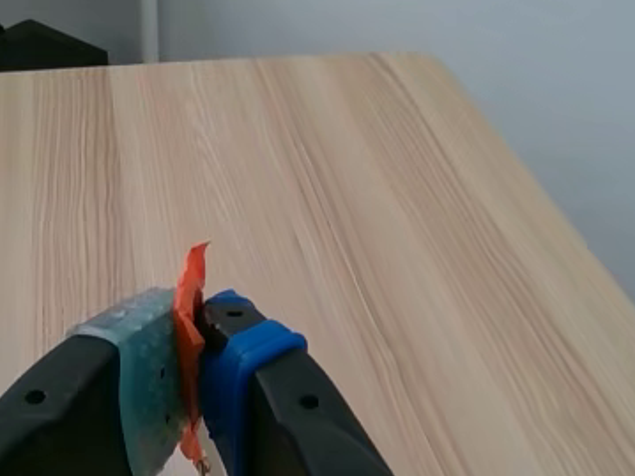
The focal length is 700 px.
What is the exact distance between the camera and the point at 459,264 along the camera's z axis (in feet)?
1.979

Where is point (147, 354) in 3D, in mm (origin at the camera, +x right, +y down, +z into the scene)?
(-27, 18, 107)

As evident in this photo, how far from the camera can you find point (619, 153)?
1.012 m

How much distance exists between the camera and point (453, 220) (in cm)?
64.6

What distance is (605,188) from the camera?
3.455 feet

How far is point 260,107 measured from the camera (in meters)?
0.749

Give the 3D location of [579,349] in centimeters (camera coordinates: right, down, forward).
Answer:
(20.2, 8.7, 54.6)

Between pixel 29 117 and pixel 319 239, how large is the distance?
1.082 feet

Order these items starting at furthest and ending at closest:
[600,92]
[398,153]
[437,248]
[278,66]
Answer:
[600,92]
[278,66]
[398,153]
[437,248]

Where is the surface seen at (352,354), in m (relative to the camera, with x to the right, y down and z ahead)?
(0.026, 0.088, 0.518)

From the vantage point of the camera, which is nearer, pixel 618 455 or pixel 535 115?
pixel 618 455

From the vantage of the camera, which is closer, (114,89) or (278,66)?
(114,89)

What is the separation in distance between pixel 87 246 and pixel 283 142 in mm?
233

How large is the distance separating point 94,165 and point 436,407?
0.384 meters

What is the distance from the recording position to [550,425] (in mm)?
490

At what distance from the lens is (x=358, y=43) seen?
1.135m

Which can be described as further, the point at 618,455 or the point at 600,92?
the point at 600,92

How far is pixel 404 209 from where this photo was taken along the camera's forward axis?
25.58 inches

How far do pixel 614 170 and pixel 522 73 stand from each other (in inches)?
7.53

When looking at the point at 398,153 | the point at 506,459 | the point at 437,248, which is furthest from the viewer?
the point at 398,153

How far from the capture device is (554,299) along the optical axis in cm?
58.4

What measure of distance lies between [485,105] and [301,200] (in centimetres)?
53.8

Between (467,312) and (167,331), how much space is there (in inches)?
18.65
